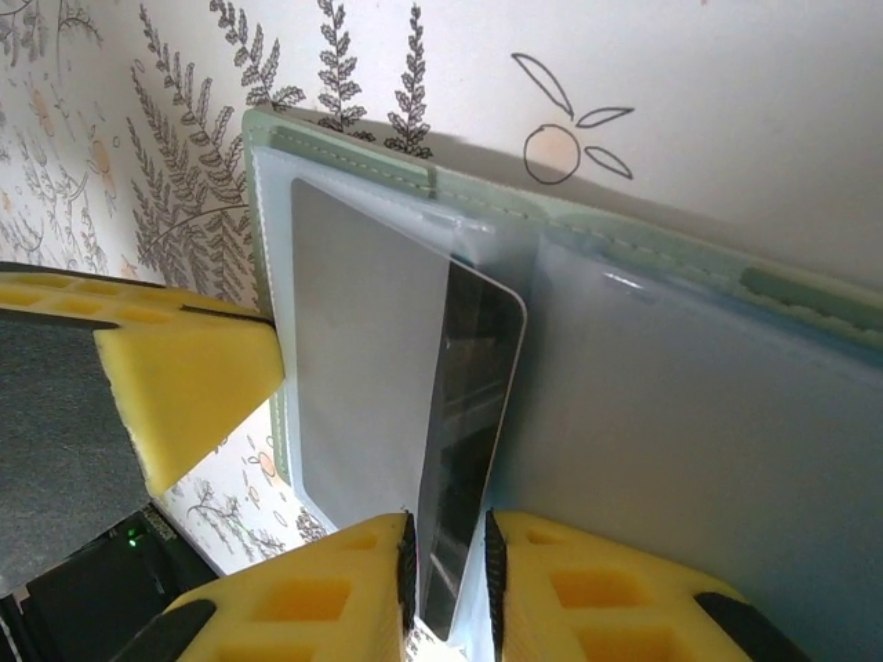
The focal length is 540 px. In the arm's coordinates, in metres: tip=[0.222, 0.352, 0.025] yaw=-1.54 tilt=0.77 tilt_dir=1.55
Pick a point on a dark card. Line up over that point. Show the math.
Dark card: pixel (469, 414)
Where the gripper would land: (465, 525)
Offset right in the picture ≈ 0.001 m
Offset up in the picture ≈ 0.023 m
Picture right, in the arm's axes = (cos(yaw), sin(yaw)) = (cos(-1.54), sin(-1.54)) = (0.031, -1.000)
Picture up, in the arm's axes = (-sin(yaw), cos(yaw)) = (1.000, 0.031)
Move = offset right · picture right + offset up · picture up = 0.001 · (0.031, -1.000) + 0.023 · (1.000, 0.031) = (0.023, 0.000) m
Target = tip + move = (0.222, 0.352) + (0.023, 0.000) = (0.245, 0.352) m
Distance to move = √(0.023² + 0.000²) = 0.023 m
Lined up before the move (within 0.02 m)? 0.023 ≥ 0.02, so no
